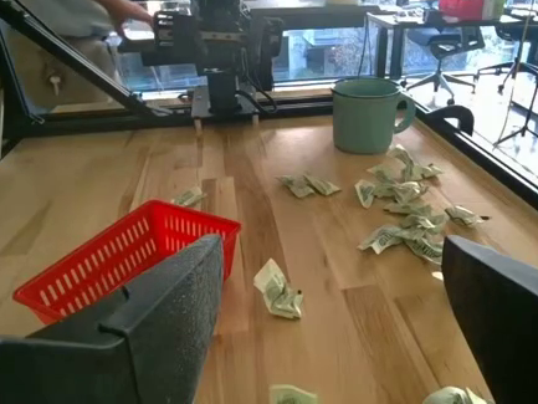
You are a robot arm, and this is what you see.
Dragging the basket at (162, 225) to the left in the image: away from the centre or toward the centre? away from the centre
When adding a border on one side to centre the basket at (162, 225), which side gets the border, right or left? left
